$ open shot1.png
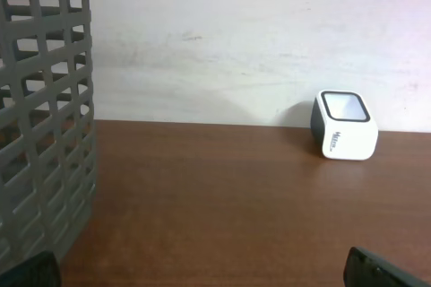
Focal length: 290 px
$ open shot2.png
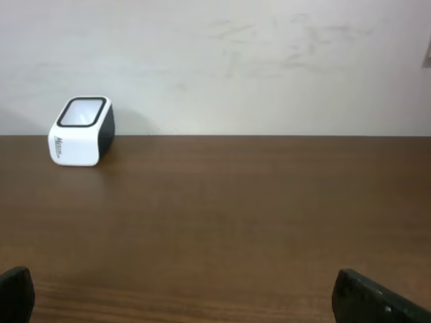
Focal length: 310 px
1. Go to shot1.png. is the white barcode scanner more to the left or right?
Right.
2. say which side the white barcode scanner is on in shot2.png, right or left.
Left.
